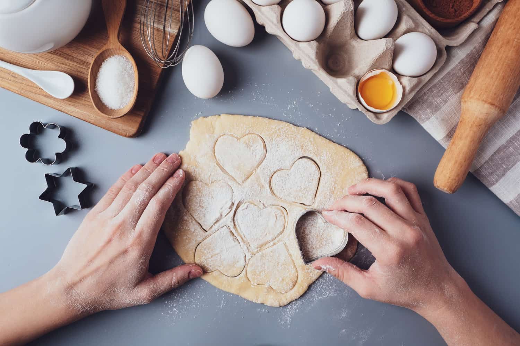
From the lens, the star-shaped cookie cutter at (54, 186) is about 41 cm away.
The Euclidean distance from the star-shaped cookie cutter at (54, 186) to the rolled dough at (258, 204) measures 22 cm.
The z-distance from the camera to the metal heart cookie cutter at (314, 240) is 40 cm.
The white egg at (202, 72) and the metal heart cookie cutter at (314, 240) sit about 20 cm from each other.
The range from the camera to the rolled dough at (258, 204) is 40 cm.
